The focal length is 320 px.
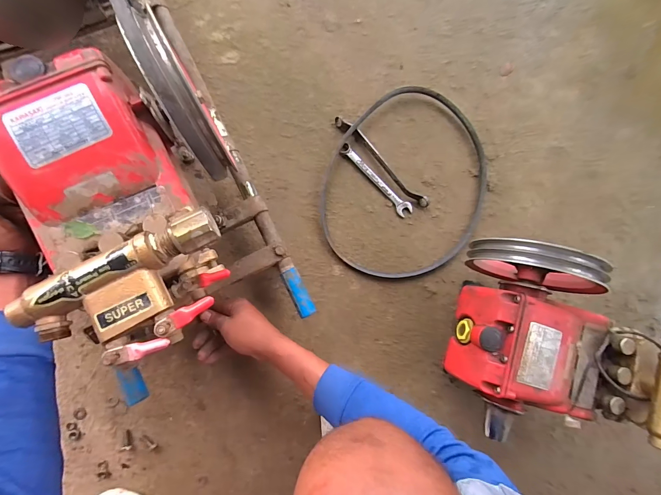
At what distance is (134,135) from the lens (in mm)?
322

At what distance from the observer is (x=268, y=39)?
61.0 centimetres

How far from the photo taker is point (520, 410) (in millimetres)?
425

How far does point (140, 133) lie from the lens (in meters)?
0.326

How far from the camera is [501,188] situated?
61.7 cm

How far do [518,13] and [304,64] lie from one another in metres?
0.471

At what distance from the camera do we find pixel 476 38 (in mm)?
647

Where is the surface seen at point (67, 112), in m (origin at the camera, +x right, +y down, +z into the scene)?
(-0.252, -0.130, 0.305)

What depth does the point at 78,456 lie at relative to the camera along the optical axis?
498 mm

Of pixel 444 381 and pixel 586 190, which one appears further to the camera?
pixel 586 190

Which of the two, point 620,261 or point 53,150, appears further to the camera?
point 620,261

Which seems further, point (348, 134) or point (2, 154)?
point (348, 134)

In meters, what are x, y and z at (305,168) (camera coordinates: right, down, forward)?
(-0.044, -0.142, 0.568)

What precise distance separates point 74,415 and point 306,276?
0.426 meters

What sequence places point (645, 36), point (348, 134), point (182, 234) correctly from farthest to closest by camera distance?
1. point (645, 36)
2. point (348, 134)
3. point (182, 234)

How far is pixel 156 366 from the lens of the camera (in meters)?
0.522

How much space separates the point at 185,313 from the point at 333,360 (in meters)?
0.358

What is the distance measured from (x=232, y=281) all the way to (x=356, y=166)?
11.98 inches

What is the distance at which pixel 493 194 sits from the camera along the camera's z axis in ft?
2.018

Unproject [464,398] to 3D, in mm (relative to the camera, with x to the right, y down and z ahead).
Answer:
(248, 280, 590)

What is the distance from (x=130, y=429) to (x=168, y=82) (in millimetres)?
531

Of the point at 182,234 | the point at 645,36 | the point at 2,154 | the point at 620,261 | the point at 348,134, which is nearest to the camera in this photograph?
the point at 182,234

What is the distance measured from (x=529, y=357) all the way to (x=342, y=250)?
0.319 meters
